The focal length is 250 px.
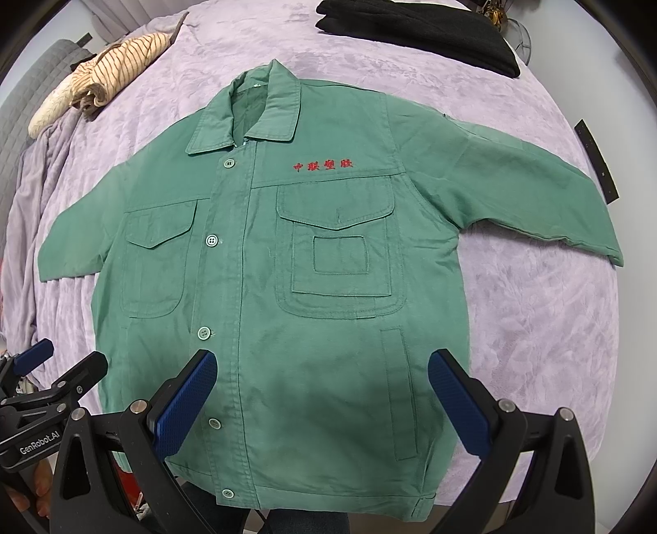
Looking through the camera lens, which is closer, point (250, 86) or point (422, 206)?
point (422, 206)

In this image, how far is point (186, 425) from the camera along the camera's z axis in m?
0.067

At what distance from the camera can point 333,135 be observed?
297mm

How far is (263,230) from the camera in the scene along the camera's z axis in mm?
285

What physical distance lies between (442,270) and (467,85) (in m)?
0.344

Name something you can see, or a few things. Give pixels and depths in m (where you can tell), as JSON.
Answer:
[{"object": "folded black garment", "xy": [418, 32]}, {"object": "cover", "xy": [546, 328]}, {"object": "striped beige garment", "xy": [102, 74]}, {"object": "green buttoned work jacket", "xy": [287, 296], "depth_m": 0.261}]

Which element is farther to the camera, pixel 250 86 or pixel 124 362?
pixel 250 86

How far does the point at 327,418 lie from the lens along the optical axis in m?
0.228

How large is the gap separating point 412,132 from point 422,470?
404mm

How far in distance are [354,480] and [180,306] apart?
0.934 feet

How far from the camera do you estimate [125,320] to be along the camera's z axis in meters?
0.277

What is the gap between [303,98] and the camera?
30.7cm

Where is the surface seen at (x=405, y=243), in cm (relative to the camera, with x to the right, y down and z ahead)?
(8.9, -4.0, 26.3)

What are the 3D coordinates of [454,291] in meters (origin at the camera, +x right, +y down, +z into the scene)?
(0.139, 0.011, 0.241)

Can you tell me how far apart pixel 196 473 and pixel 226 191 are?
0.385 meters

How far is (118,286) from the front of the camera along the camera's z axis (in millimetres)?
292

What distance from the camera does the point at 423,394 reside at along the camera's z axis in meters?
0.223

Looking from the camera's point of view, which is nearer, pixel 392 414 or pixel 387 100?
pixel 392 414
